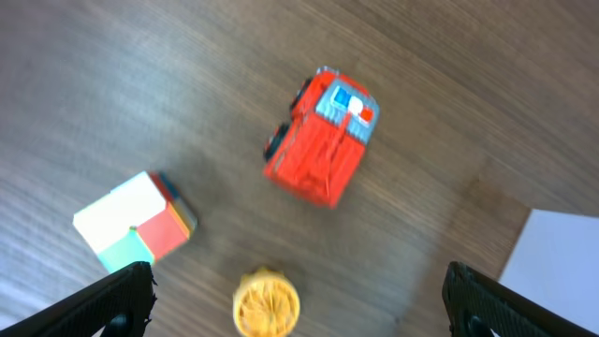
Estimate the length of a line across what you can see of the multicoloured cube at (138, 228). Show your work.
Physical size ≈ 5.0 cm
Edge pixels: (113, 189), (159, 259)
Size in the image = √((159 - 113)² + (259 - 189)²) = 84 px
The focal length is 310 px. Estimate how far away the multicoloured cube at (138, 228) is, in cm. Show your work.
Depth = focal length × physical size / size in the image = 310 × 5.0 / 84 = 18.5 cm
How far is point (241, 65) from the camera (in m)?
0.247
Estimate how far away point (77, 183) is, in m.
0.221
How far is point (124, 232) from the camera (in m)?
0.182
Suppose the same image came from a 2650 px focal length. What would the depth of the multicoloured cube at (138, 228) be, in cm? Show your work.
Depth = focal length × physical size / size in the image = 2650 × 5.0 / 84 = 157.7 cm
